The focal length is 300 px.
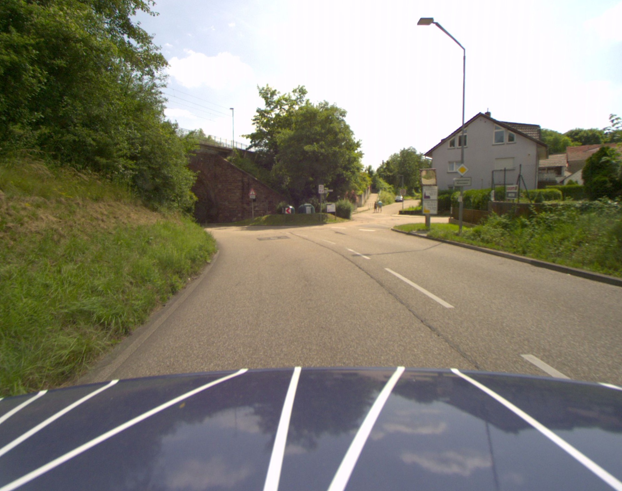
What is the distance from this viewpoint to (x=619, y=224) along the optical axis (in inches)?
295

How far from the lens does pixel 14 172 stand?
5649mm

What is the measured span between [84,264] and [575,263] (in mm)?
9755

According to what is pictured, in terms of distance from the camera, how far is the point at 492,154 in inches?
1316

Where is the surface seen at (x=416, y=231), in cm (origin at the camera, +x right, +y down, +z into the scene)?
(542, -80, 1611)

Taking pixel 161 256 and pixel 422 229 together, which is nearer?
pixel 161 256

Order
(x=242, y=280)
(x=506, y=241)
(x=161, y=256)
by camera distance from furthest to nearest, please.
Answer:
(x=506, y=241) → (x=242, y=280) → (x=161, y=256)

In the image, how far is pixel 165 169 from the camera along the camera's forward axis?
12.2 metres

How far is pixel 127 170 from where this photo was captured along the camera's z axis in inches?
350

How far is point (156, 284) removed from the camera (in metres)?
5.85

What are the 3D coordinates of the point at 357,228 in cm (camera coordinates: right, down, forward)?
(313, -123, 2092)

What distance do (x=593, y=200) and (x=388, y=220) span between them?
18305 millimetres

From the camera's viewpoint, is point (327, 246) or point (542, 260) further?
point (327, 246)

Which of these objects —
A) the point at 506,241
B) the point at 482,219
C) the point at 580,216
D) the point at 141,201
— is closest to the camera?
the point at 580,216

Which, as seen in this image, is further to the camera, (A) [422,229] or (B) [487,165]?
(B) [487,165]

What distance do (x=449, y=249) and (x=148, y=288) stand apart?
934 centimetres

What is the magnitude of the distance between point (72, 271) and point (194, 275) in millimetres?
3012

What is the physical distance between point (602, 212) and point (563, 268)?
2.95 m

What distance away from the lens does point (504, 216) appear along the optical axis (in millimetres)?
11350

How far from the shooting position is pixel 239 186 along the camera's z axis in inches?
1395

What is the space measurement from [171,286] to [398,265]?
566 centimetres

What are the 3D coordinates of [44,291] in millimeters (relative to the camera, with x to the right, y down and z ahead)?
(-3296, 553, 3693)

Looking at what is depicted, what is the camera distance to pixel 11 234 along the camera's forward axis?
4312 mm
